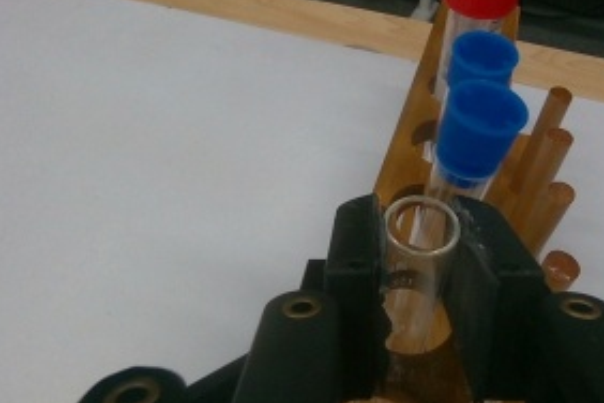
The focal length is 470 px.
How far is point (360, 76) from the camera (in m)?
0.317
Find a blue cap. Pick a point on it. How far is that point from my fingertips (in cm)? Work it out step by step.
Where the fingertips would meet: pixel (404, 238), depth ~ 11.2 cm
Blue cap: pixel (487, 112), depth ~ 7.7 cm
Ahead = object depth - fingertip depth = 7.7 - 11.2 = -3.5 cm
Right of the fingertips ~ 1.1 cm
Down from the fingertips ~ -2.3 cm
Straight-line distance = sqrt(ahead**2 + right**2 + down**2) = sqrt((-3.5)**2 + 1.1**2 + (-2.3)**2) = 4.3 cm
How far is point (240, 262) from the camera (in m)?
0.214
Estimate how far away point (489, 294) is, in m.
0.075
